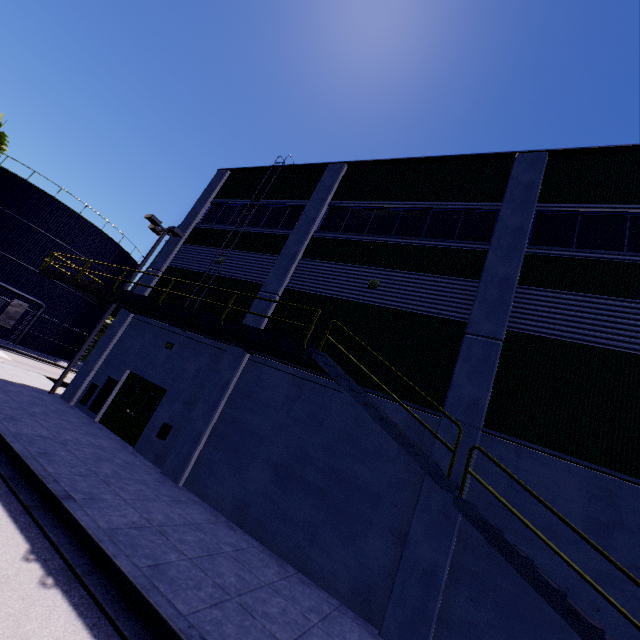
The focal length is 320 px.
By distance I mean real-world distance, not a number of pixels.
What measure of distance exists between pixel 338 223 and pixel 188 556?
39.9ft

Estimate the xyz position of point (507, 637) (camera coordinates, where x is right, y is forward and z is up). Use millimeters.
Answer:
(3703, 6320, -6271)

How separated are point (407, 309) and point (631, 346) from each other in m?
5.54

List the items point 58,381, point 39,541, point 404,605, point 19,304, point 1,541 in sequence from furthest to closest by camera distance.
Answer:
point 19,304 > point 58,381 > point 404,605 > point 39,541 > point 1,541

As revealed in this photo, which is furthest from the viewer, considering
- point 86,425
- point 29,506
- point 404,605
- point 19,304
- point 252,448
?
point 19,304

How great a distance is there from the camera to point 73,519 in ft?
20.0

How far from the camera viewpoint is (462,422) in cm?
816

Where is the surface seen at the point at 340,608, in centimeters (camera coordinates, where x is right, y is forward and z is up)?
(47, 730, -658)

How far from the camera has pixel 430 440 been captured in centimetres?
847

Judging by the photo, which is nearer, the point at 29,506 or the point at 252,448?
the point at 29,506

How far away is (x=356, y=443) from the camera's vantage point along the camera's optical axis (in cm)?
915

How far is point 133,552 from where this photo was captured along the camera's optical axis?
19.3ft

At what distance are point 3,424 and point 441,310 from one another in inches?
514

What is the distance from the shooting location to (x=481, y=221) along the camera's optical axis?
36.8 feet

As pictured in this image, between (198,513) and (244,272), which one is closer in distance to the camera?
(198,513)

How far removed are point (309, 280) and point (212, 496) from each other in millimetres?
8182

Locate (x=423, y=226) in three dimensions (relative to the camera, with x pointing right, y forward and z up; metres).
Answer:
(3.91, 12.08, 3.53)

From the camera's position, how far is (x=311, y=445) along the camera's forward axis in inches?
378

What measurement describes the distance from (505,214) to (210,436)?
41.0 ft

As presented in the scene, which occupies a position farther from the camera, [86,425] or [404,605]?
[86,425]

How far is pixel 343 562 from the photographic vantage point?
793 cm

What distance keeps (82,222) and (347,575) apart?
3464cm

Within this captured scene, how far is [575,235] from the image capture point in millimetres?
9695
